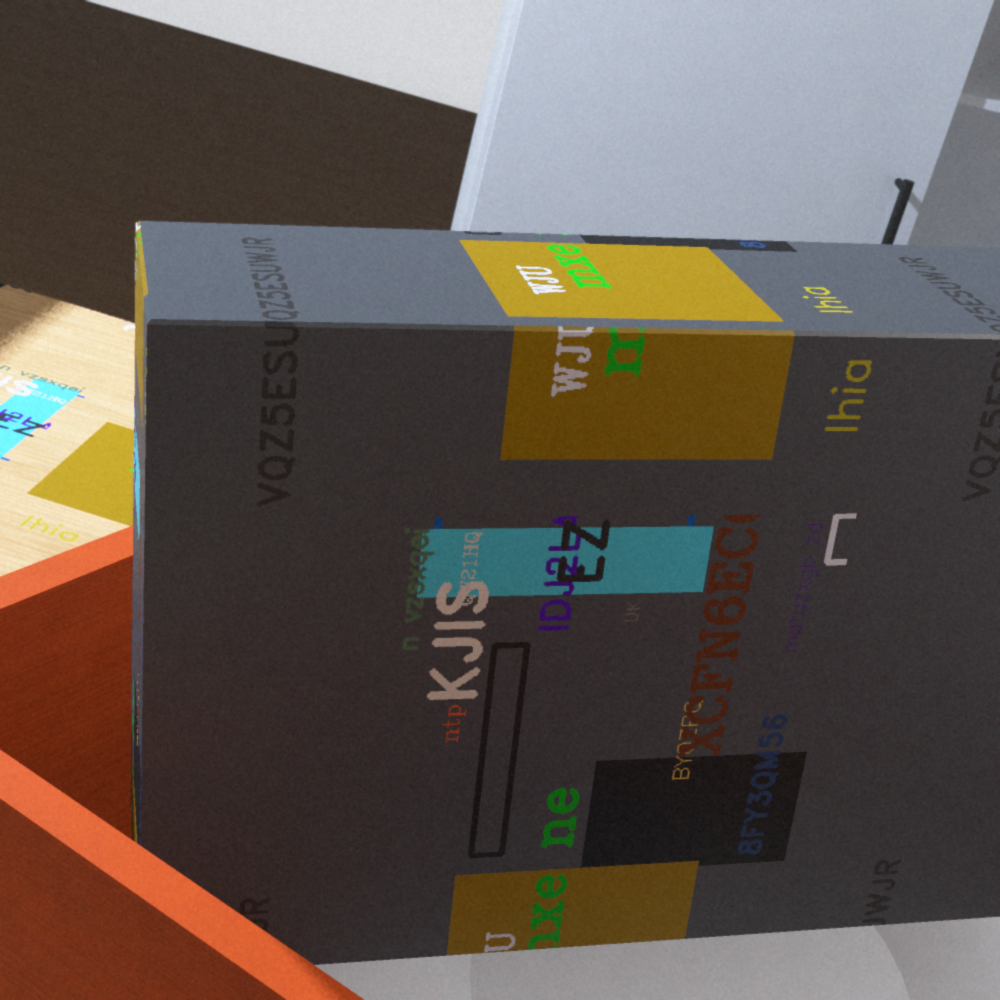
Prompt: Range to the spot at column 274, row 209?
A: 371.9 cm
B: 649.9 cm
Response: A

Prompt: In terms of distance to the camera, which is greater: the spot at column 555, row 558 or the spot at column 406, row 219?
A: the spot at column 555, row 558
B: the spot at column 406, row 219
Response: B

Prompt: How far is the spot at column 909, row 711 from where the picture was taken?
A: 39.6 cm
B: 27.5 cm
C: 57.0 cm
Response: A

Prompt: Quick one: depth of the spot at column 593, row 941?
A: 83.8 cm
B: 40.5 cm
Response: B

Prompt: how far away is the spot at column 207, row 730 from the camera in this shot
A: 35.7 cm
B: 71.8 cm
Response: A

